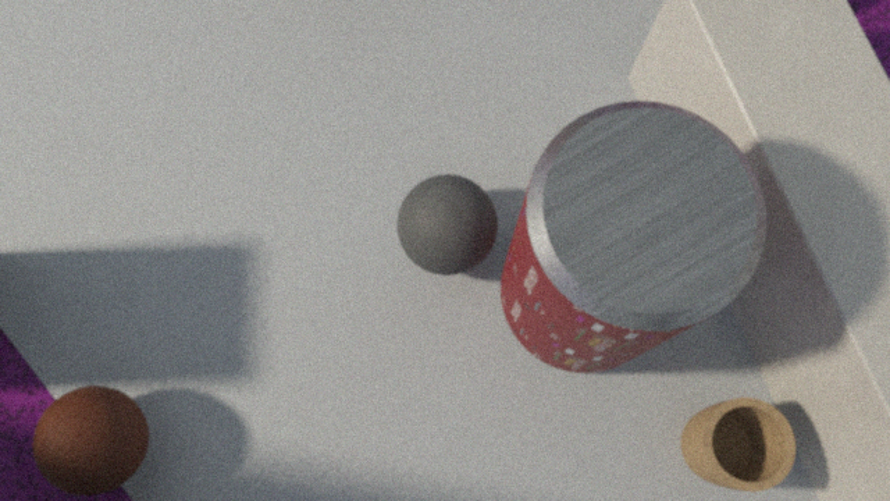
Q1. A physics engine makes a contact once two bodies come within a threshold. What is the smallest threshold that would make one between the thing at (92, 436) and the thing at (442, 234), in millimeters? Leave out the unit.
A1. 116

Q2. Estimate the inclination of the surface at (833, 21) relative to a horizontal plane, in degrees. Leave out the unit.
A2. 0

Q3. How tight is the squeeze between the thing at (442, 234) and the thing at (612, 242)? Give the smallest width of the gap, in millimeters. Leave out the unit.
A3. 7

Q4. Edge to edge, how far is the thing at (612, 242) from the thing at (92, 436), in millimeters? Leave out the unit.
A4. 142

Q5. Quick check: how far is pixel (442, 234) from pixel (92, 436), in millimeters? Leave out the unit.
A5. 143

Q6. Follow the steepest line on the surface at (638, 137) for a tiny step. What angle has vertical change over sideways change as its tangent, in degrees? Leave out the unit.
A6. 0

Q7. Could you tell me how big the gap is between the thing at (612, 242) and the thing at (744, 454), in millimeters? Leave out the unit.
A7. 30

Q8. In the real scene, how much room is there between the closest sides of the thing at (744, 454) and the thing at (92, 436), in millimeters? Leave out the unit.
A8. 202

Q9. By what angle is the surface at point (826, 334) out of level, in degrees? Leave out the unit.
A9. 90

